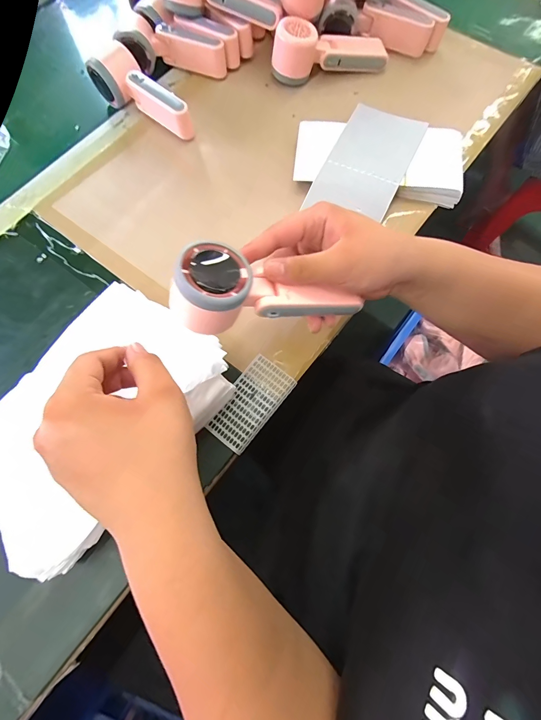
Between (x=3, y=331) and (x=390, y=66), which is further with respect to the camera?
(x=390, y=66)

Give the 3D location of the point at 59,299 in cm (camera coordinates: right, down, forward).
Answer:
(-24.8, -7.2, 39.1)

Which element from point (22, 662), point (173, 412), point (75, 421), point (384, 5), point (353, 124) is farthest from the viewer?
point (384, 5)

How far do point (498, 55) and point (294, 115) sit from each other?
1.107ft

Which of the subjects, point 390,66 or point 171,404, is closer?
point 171,404

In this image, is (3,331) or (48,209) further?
(48,209)

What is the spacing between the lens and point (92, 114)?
485 millimetres

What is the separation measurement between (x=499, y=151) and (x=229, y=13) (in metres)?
1.10

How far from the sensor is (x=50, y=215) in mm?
426

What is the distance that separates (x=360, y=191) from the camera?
0.41 m

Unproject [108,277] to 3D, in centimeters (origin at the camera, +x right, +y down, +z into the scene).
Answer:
(-19.6, -10.0, 40.2)

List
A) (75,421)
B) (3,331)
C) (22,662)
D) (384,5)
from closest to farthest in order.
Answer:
(75,421) < (22,662) < (3,331) < (384,5)

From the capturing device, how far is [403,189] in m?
0.41

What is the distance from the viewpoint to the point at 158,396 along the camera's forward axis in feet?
0.72

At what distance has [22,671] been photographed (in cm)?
28.4

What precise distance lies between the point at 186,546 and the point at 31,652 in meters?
0.24

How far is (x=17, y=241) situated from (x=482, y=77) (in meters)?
0.71

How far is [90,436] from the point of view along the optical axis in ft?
0.62

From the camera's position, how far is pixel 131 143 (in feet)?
1.50

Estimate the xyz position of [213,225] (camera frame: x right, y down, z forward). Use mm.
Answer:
(-72, -171, 424)

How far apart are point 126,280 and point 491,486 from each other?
0.41 meters

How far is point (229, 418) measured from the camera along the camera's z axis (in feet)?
1.13

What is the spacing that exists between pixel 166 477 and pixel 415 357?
69.6 centimetres
